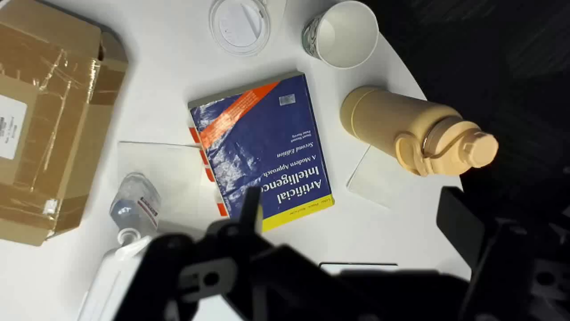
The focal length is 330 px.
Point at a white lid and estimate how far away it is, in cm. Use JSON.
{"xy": [238, 16], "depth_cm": 48.8}
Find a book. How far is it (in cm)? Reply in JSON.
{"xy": [254, 119], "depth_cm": 50.3}
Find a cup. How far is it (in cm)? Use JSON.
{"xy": [339, 36], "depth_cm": 51.4}
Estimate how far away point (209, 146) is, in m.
0.493
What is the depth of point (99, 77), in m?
0.409
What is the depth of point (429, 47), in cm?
152.8
